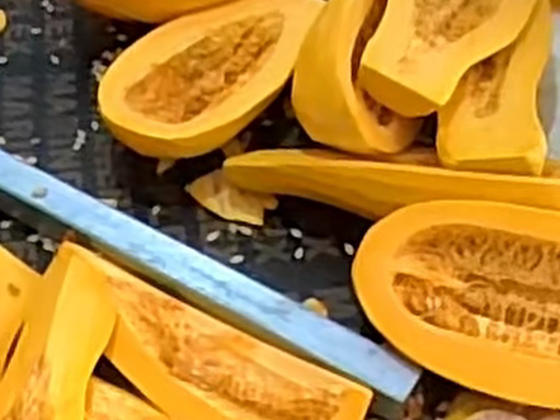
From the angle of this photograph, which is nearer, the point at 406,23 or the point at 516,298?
the point at 516,298

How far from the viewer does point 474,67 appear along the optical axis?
3.245 feet

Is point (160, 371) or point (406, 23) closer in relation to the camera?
point (160, 371)

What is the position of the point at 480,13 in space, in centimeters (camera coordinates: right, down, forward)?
(20.1, -19.8, 101.8)

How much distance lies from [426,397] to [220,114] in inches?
13.56

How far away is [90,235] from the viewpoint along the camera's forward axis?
90.0 cm

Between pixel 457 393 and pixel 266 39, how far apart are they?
439 millimetres

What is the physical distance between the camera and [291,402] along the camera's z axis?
759 millimetres

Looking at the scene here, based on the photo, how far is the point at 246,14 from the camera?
1094mm

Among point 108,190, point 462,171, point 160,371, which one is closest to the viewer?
point 160,371

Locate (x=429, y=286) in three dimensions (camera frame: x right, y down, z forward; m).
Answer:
(0.125, 0.064, 0.841)

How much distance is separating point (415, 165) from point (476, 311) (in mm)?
147

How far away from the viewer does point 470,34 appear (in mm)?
986

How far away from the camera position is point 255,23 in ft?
3.56

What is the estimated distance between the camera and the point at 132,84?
3.255ft

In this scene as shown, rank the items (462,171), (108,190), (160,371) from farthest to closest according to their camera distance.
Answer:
1. (108,190)
2. (462,171)
3. (160,371)

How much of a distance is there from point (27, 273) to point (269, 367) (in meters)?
0.23

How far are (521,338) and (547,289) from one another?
0.05 metres

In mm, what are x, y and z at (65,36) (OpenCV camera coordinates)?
(-251, -204, 1143)

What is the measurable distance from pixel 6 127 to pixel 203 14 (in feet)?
0.82

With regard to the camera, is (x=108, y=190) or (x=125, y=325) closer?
(x=125, y=325)

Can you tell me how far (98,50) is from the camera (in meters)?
1.13

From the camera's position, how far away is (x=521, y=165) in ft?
2.90
